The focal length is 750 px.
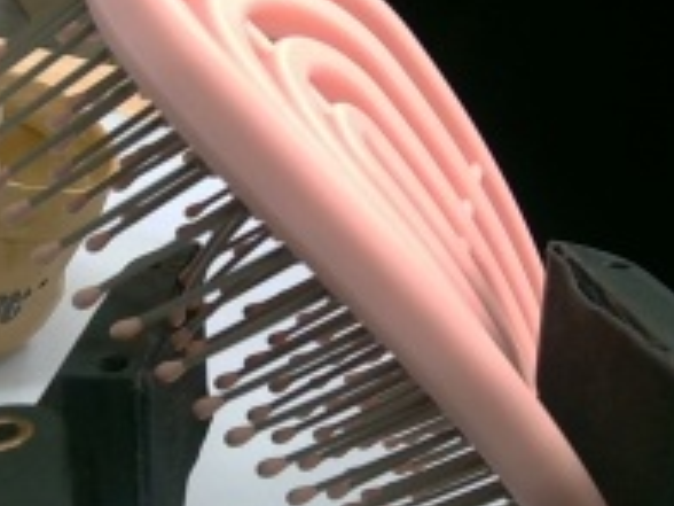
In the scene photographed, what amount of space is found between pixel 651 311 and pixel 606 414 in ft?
0.04

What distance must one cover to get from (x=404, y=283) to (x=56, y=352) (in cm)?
23.1

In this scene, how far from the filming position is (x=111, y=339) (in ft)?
0.27

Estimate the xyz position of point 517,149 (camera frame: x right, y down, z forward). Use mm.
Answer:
(334, -192, 1409)

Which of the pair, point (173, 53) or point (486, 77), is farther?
point (486, 77)

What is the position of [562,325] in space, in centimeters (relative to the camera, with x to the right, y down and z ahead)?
(2.8, 0.9, 9.4)

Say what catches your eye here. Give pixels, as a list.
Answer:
- brown bristles (324, 414)

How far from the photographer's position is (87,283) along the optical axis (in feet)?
1.00

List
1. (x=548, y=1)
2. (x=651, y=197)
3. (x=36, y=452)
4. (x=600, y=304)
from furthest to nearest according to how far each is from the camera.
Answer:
(x=548, y=1) → (x=651, y=197) → (x=600, y=304) → (x=36, y=452)

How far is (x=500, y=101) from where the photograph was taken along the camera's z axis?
144.3cm

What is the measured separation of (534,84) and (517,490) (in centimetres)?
139.1

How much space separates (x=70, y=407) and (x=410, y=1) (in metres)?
1.51

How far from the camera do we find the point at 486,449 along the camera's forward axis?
3.18 inches

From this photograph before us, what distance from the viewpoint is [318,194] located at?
0.07m

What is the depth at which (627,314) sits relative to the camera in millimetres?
83

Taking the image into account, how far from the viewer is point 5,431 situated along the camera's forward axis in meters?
0.07

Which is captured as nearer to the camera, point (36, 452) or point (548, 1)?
point (36, 452)

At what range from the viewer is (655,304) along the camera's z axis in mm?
85
